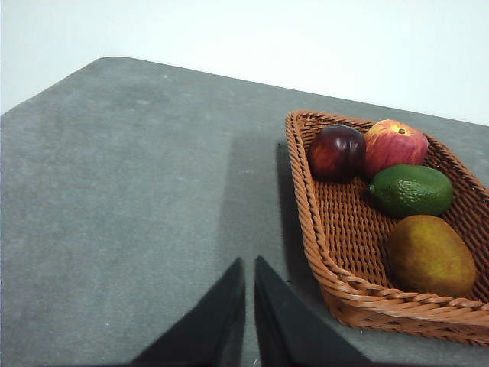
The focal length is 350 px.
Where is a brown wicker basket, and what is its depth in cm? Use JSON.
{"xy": [345, 232], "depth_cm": 32.3}
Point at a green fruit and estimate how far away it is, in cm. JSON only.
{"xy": [405, 190], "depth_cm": 33.4}
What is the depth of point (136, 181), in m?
0.343
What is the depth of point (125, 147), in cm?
39.2
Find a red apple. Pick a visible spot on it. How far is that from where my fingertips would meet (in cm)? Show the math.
Where the fingertips would meet: pixel (252, 267), depth ≈ 12.3 cm
Red apple: pixel (394, 143), depth ≈ 37.1 cm
Ahead = object depth − fingertip depth = 37.1 − 12.3 = 24.8 cm
Right of the fingertips ≈ 15.3 cm
Down from the fingertips ≈ -7.3 cm
Distance = √(ahead² + right² + down²) = √(24.8² + 15.3² + (-7.3)²) = 30.0 cm
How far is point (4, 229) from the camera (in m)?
0.262
